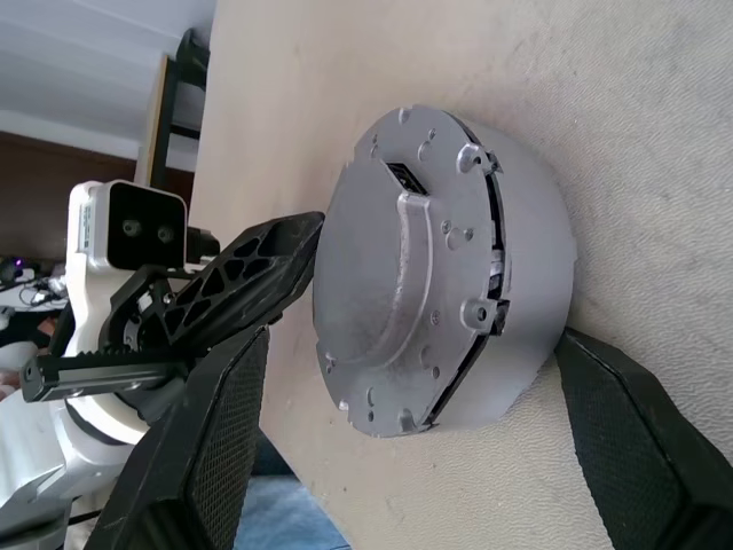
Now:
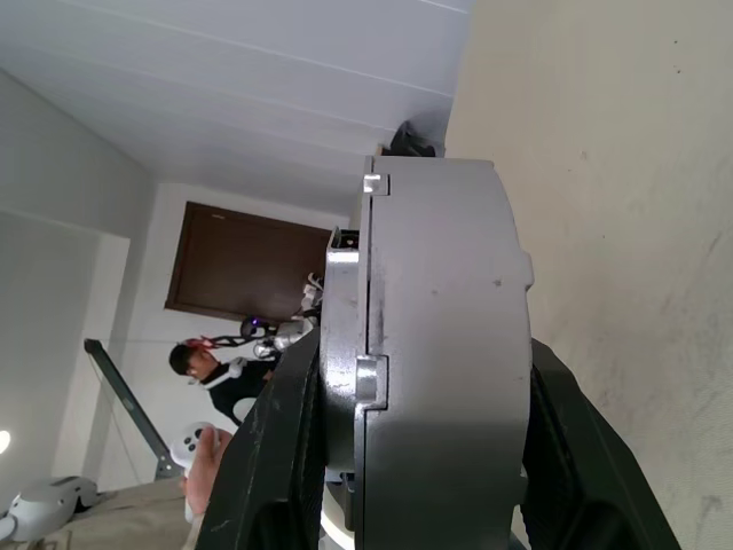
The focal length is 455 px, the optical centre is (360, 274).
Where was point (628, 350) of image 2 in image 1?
hidden
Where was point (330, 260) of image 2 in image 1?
moved
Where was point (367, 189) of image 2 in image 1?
moved
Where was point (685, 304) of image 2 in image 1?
[333, 176]
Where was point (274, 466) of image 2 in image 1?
on the gripper
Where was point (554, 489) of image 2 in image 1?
on the gripper
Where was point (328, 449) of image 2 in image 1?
on the gripper
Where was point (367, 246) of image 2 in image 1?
moved
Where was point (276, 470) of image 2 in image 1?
on the gripper
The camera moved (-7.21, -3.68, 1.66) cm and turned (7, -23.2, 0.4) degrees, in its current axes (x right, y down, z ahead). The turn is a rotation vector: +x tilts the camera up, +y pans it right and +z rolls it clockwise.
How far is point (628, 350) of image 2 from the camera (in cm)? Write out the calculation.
Match in image 1: hidden, so can't triangulate
Depth by eye ≈ 24.5 cm
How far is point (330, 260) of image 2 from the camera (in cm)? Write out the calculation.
Match in image 1: it moved, so can't triangulate
Depth by eye ≈ 8.3 cm
